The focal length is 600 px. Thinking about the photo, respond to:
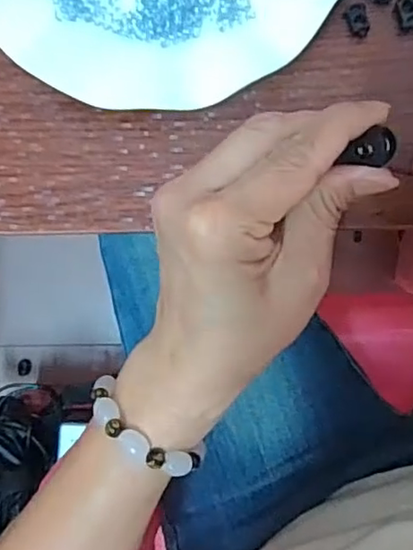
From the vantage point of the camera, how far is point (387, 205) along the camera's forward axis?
0.937 ft

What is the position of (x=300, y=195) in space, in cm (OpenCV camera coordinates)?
(3.4, -2.8, 21.1)

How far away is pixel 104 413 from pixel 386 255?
23.43 inches

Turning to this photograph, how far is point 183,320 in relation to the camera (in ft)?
0.758

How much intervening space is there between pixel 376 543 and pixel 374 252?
0.516 metres

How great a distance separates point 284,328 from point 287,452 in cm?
20.3

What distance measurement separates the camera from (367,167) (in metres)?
0.224

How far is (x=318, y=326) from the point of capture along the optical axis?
1.480 ft

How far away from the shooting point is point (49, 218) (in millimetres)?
298

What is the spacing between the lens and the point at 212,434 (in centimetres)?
40.5

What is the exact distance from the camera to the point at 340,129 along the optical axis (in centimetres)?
21.2

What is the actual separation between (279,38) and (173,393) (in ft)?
0.544

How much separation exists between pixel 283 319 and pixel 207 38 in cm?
14.1

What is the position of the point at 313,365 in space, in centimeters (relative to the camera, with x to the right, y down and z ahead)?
(7.8, 6.5, 42.9)

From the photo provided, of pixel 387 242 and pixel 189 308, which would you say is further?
pixel 387 242

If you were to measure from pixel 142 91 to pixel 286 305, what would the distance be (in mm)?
121

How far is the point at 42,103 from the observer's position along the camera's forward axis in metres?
0.297

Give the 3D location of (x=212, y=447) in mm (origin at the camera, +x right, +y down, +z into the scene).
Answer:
(5, 116, 404)

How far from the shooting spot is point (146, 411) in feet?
0.826

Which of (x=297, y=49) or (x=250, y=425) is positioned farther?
(x=250, y=425)

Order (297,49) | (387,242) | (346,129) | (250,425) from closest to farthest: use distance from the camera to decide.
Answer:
1. (346,129)
2. (297,49)
3. (250,425)
4. (387,242)

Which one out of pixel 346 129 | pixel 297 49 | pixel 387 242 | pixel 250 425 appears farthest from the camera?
pixel 387 242
